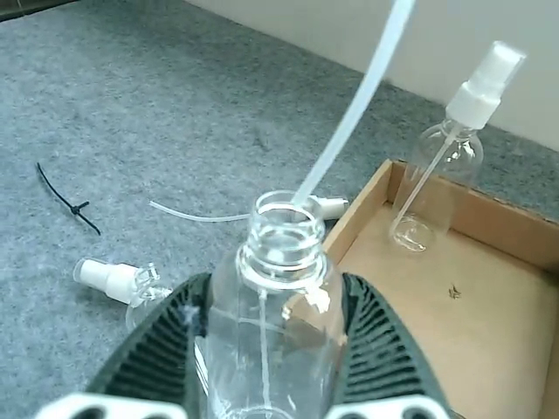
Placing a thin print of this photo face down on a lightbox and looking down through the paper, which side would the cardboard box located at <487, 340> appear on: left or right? left
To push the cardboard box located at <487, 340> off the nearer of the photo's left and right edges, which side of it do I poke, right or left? left
